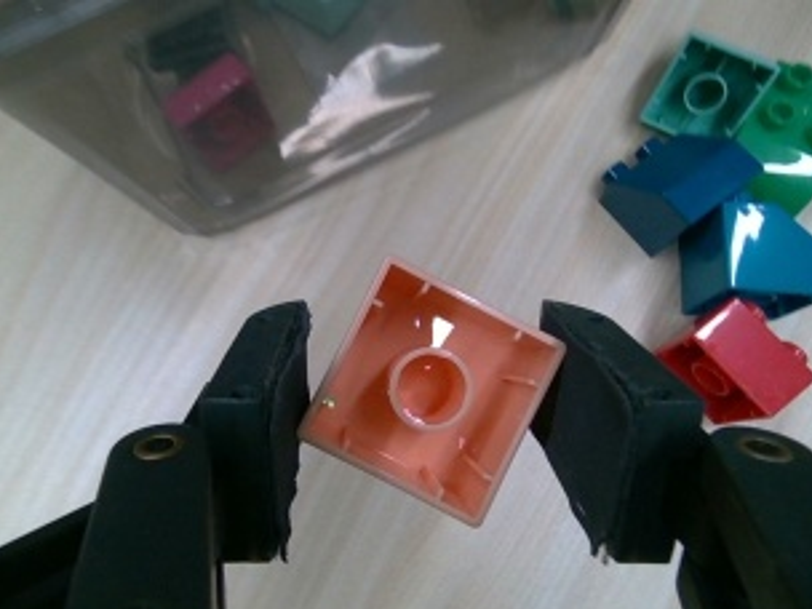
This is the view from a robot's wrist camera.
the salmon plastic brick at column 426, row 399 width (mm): 32
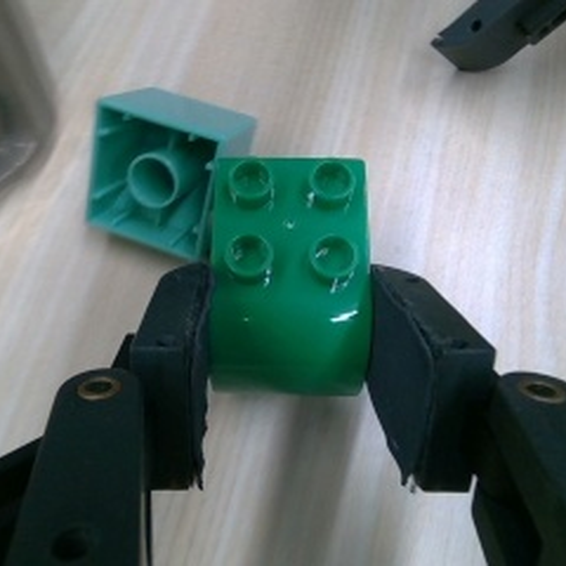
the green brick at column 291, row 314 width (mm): 27
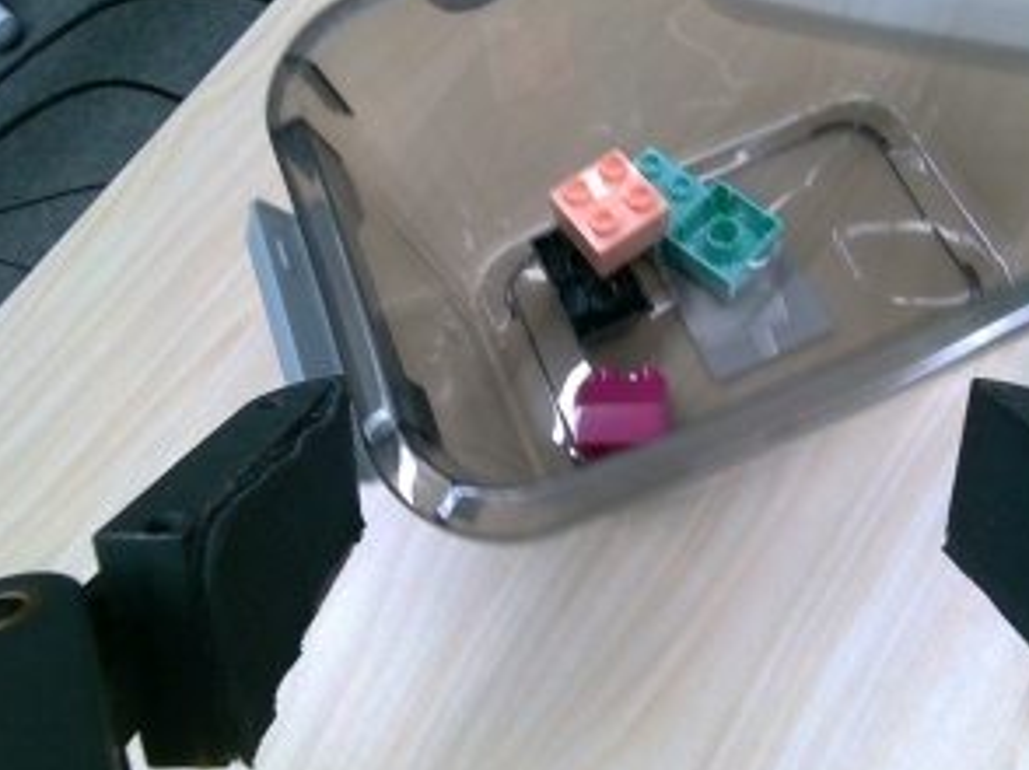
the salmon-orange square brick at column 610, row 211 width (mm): 32
